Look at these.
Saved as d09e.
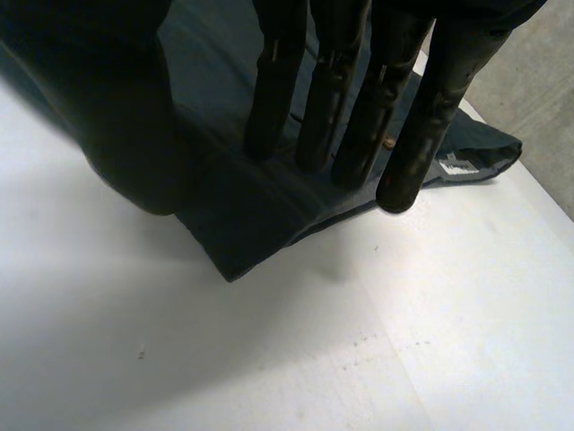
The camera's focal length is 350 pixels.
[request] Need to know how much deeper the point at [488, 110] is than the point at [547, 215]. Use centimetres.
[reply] 14.4 cm
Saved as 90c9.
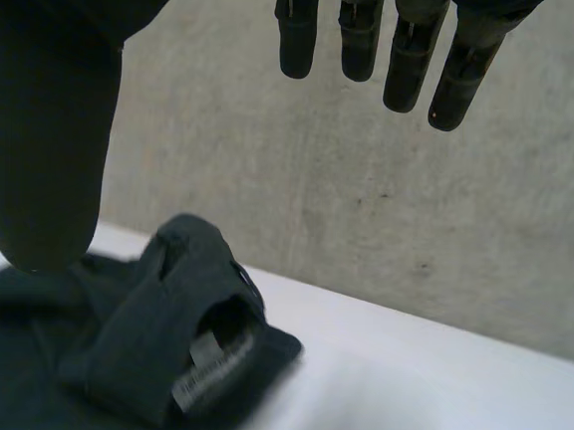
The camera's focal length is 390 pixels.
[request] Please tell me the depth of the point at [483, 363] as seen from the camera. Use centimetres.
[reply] 49.1 cm
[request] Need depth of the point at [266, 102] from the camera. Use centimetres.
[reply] 64.6 cm
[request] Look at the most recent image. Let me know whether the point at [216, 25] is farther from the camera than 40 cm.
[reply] yes
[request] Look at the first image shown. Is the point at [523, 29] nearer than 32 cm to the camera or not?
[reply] no
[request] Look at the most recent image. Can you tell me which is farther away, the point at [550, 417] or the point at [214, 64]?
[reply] the point at [214, 64]
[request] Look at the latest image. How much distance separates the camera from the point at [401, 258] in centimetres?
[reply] 59.4 cm
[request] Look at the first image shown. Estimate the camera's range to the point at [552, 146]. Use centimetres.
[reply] 55.8 cm
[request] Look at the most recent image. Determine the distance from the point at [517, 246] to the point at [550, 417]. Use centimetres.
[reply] 21.1 cm
